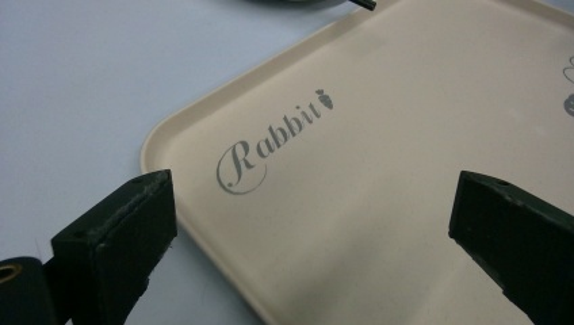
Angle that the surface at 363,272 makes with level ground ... 0°
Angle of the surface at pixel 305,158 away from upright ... 90°
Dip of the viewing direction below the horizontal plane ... 56°
